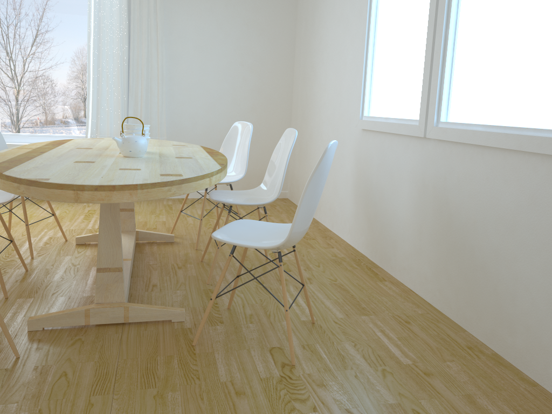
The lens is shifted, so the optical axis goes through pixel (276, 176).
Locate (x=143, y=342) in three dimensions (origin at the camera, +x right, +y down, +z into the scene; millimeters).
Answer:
(-568, 709, 2049)

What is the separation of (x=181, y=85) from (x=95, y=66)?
86cm

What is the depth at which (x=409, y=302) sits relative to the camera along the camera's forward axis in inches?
103

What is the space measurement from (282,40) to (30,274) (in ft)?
11.4

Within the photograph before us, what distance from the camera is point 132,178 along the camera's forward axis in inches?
72.2

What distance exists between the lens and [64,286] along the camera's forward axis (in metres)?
2.61

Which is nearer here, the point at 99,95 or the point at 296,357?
the point at 296,357

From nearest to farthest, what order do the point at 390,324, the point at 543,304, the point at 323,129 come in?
the point at 543,304 → the point at 390,324 → the point at 323,129

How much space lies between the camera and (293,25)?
5.16 metres

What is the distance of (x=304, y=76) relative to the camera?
4876mm

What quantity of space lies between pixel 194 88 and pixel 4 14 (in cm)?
190

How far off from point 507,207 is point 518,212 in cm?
7

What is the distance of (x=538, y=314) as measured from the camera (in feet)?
6.17

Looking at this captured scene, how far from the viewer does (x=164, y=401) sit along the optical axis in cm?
165

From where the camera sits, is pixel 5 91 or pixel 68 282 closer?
pixel 68 282

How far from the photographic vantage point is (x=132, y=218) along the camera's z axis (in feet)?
11.1

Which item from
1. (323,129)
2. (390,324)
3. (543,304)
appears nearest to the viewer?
(543,304)

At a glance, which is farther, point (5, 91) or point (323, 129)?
point (5, 91)

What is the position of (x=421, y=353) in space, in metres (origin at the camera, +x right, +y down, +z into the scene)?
(0.63, 0.77, 2.07)

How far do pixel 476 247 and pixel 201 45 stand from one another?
3635 millimetres

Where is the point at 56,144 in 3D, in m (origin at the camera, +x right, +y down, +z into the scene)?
(-1.37, -0.20, 2.96)

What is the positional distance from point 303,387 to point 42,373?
0.98 meters

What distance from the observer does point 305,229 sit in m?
2.00
